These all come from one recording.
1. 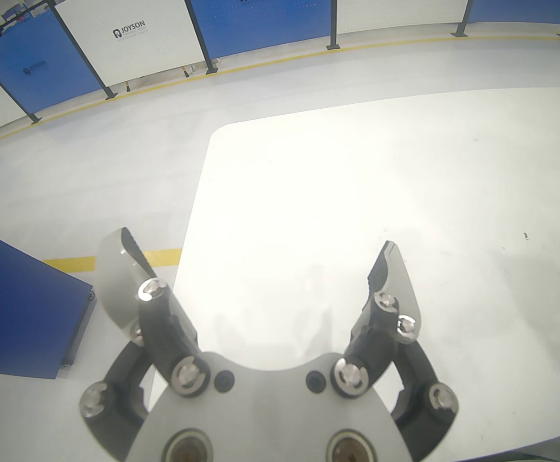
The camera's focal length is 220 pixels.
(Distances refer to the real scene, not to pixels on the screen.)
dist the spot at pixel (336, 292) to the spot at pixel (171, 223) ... 1.3 m
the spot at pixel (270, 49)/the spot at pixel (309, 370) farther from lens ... The spot at pixel (270, 49)
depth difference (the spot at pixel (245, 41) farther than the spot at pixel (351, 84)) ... 0.4 m
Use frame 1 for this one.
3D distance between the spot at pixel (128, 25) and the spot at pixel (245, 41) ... 1.3 m
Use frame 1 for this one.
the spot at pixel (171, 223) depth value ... 1.3 m
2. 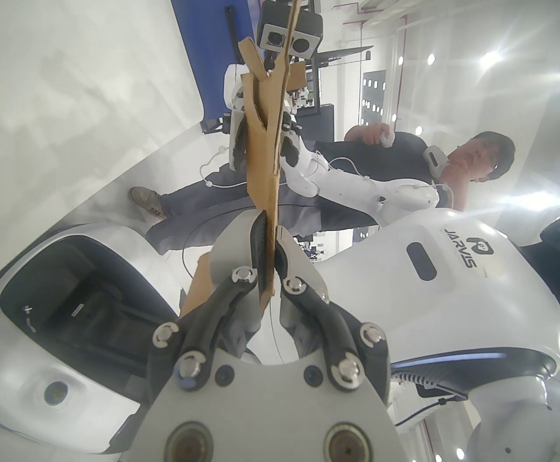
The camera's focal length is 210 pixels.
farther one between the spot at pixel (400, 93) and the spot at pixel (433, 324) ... The spot at pixel (400, 93)
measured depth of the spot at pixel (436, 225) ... 0.3 m
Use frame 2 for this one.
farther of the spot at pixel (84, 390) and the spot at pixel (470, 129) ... The spot at pixel (470, 129)
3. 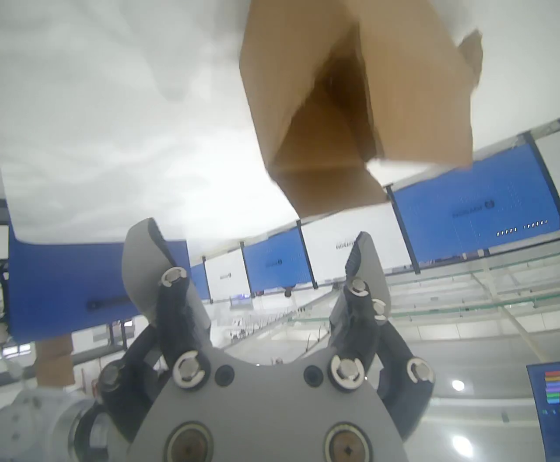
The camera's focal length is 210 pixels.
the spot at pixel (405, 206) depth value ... 2.7 m
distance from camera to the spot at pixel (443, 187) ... 2.4 m
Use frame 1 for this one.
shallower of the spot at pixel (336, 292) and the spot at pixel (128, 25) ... The spot at pixel (336, 292)
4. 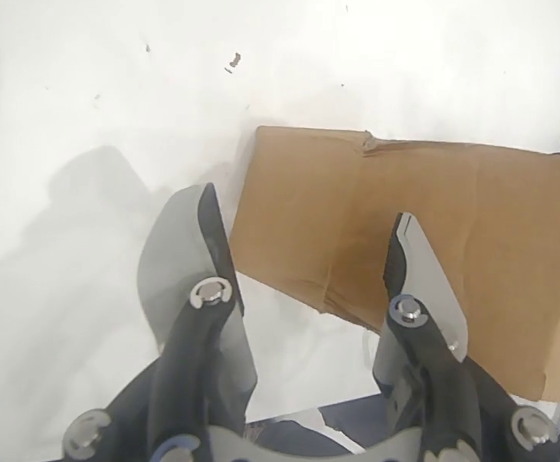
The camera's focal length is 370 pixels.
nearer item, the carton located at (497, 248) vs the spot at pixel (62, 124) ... The carton located at (497, 248)
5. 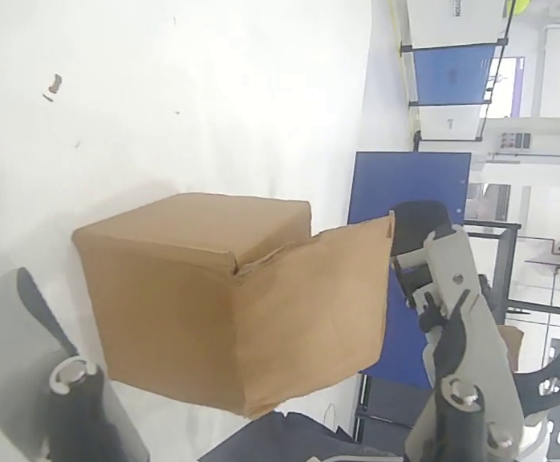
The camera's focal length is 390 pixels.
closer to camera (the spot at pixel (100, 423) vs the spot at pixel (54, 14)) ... The spot at pixel (100, 423)
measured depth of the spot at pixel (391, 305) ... 0.6 m
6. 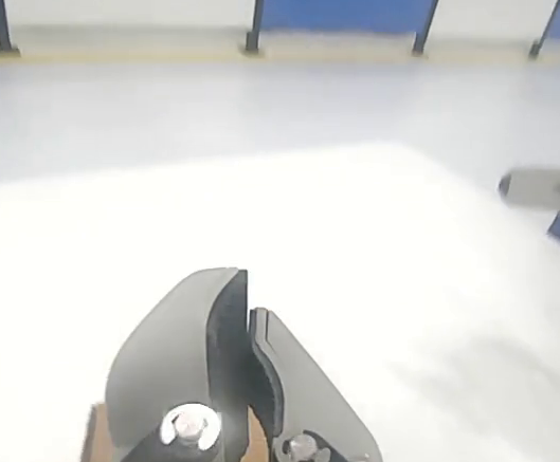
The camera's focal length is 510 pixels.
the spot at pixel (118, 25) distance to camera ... 3.0 m
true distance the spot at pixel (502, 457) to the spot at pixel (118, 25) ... 3.2 m
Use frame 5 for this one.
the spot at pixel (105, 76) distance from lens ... 0.2 m
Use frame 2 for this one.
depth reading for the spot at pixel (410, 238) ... 0.3 m
